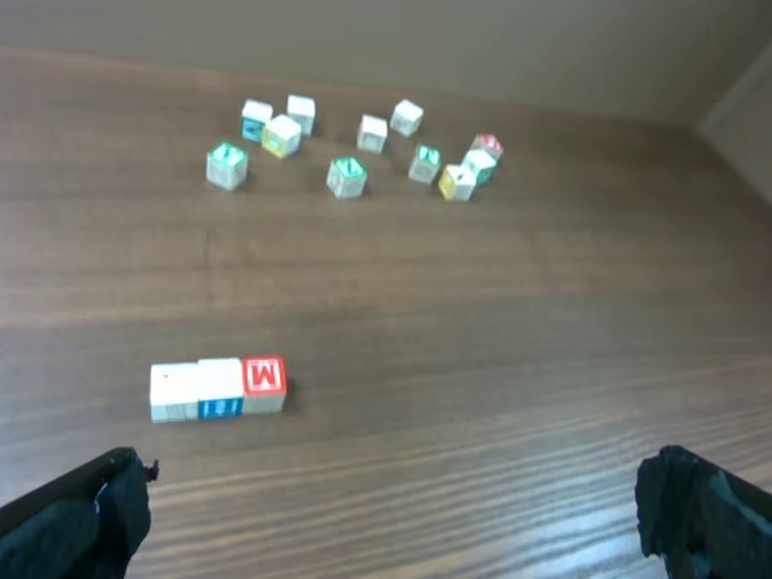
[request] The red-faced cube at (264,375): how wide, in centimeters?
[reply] 2.8 cm
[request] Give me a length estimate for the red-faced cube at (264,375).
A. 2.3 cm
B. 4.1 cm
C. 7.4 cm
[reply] B.
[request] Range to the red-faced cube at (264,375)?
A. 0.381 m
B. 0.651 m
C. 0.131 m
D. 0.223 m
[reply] A.
